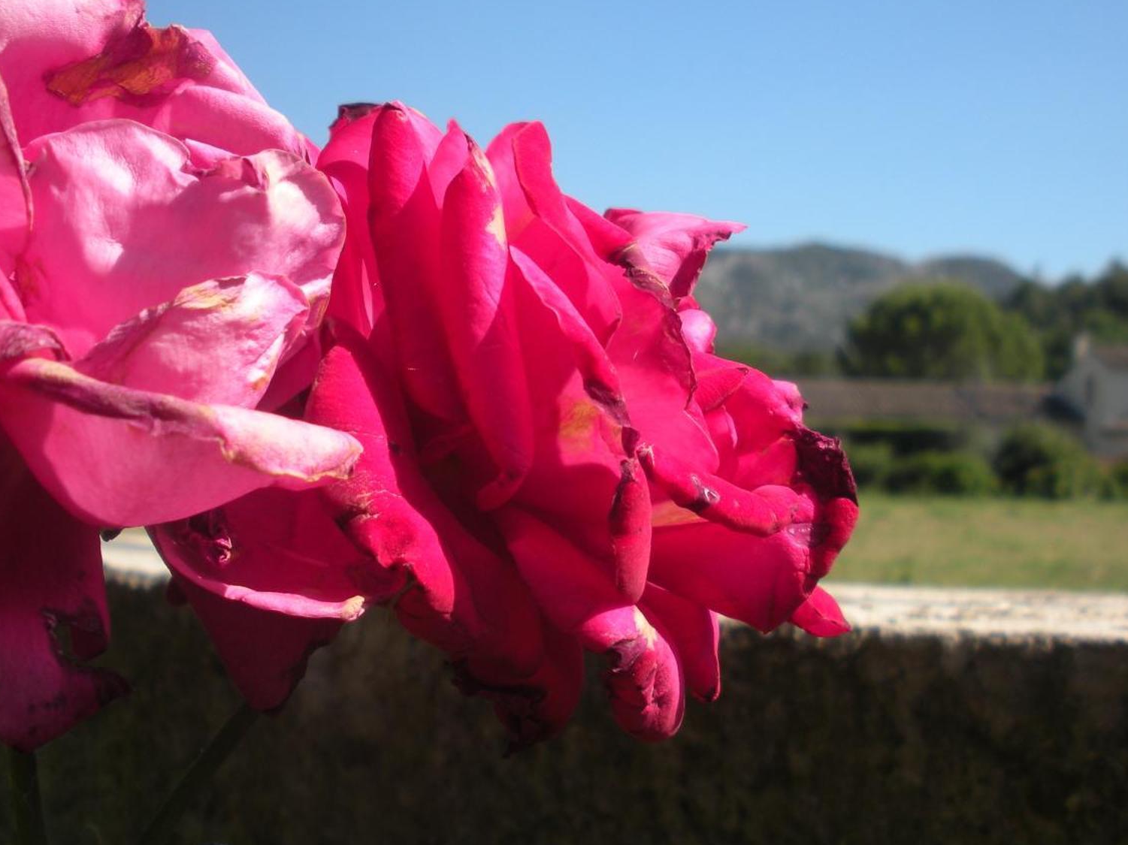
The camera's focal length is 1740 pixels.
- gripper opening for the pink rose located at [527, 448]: 9.8cm.
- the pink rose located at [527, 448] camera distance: 26.0cm.
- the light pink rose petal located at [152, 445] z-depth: 25.9cm.
